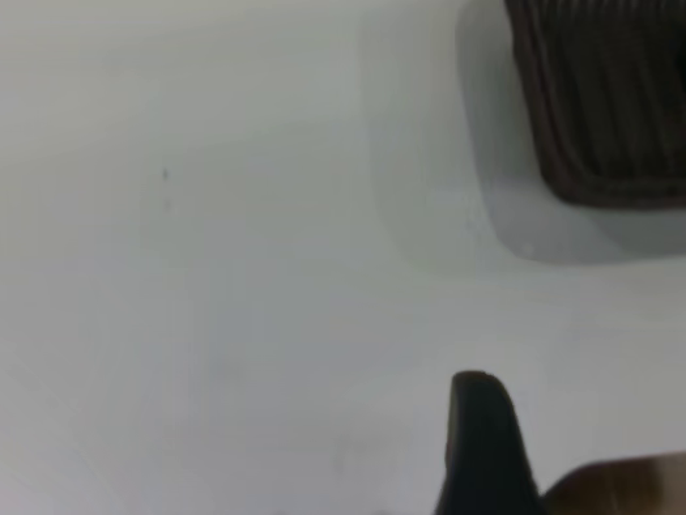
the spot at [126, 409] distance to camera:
0.46m
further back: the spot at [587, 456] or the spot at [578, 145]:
The spot at [578, 145]
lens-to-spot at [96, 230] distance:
0.49m
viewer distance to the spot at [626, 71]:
0.52m
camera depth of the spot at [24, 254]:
0.49m
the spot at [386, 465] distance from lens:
0.45m
